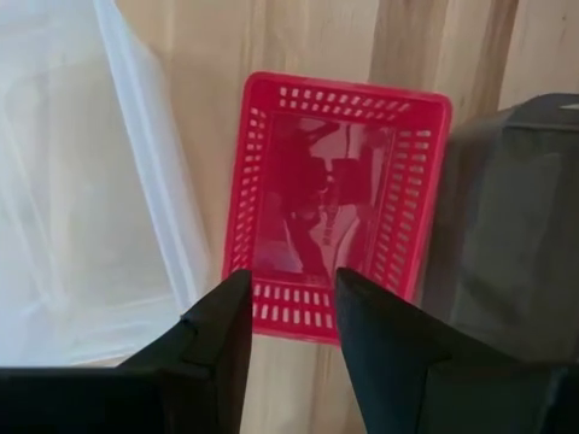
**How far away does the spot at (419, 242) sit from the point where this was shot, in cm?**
It's about 23.0 centimetres away.

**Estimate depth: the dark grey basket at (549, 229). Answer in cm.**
I'd say 28.8 centimetres.

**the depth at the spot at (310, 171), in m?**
About 0.278 metres from the camera.

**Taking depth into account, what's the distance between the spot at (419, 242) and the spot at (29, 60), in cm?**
They're about 28.6 centimetres apart.

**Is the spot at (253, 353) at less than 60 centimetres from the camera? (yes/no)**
yes

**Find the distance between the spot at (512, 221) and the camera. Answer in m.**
Around 0.287 metres.

